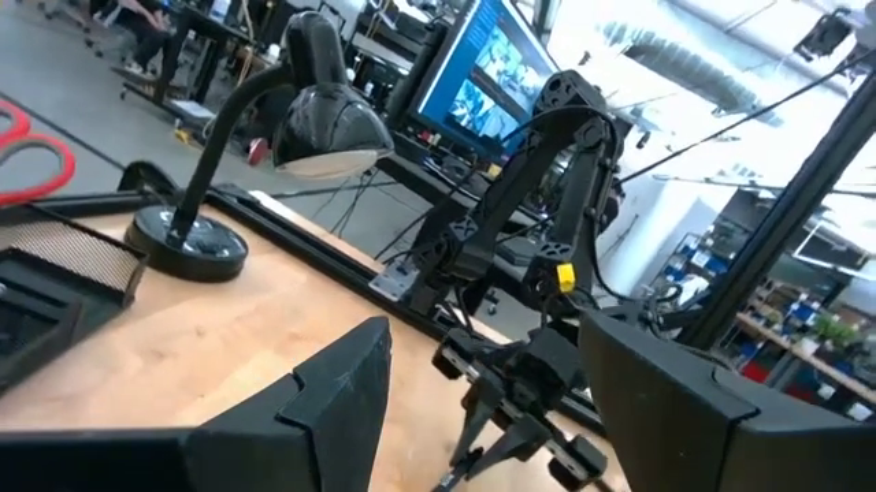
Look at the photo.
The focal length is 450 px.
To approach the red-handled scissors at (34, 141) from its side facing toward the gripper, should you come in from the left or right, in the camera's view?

right

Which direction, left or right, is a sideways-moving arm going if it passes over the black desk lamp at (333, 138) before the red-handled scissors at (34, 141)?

left

